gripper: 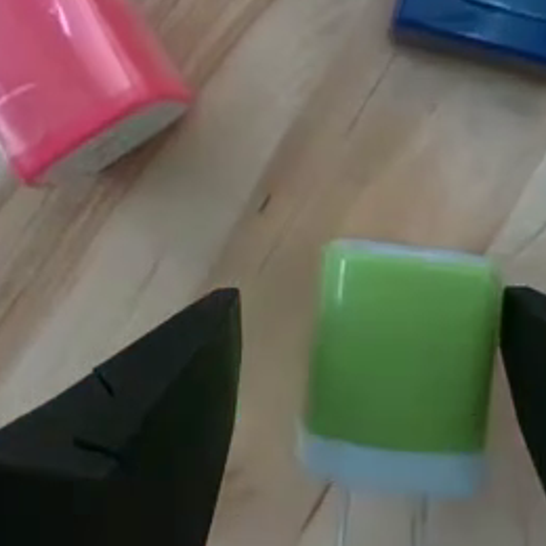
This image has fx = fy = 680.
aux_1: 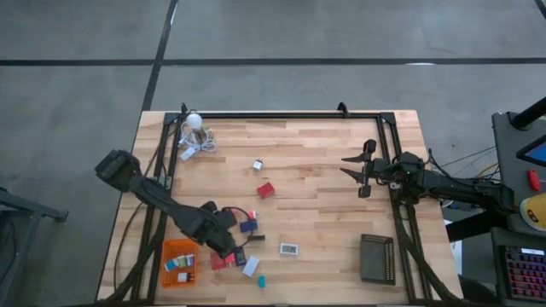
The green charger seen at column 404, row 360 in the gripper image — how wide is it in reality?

It measures about 2.6 cm.

